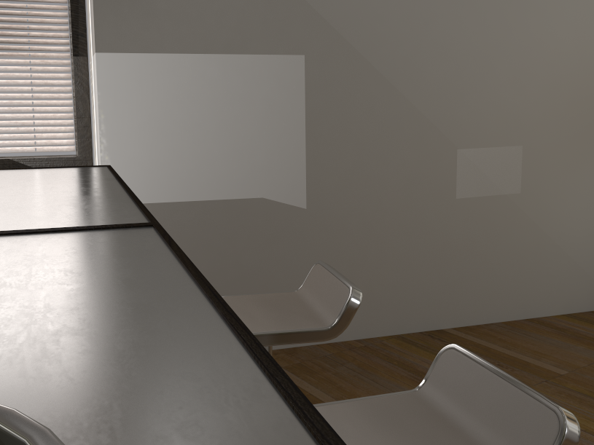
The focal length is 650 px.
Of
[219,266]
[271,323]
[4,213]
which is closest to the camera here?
[4,213]

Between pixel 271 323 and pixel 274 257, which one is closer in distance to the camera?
pixel 271 323

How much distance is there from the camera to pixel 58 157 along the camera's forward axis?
3.38m

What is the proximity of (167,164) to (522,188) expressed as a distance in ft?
7.31

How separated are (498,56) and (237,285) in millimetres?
2052

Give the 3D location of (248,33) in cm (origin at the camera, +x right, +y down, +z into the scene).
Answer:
(-26, -99, 335)

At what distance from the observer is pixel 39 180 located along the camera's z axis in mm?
2202

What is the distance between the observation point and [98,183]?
2099 millimetres

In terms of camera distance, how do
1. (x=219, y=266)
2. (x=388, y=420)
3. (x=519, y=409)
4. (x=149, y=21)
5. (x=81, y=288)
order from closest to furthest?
(x=81, y=288), (x=519, y=409), (x=388, y=420), (x=149, y=21), (x=219, y=266)

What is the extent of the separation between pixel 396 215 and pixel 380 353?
80 cm

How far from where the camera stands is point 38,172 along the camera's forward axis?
2.47 m

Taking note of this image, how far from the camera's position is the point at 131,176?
3273 millimetres

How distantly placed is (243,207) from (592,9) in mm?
2516

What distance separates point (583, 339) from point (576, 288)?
1.79 feet

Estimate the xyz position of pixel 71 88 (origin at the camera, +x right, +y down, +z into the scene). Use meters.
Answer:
(-1.21, -0.72, 3.39)

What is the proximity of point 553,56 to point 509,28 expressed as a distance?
36 cm

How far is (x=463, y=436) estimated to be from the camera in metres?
1.29

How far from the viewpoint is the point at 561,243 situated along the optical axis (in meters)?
4.29

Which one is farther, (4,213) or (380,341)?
(380,341)

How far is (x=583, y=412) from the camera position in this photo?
9.88 feet

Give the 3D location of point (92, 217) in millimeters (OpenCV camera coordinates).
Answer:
(-470, -12, 1464)

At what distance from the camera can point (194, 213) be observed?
342cm

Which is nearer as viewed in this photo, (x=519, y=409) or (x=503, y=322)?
(x=519, y=409)
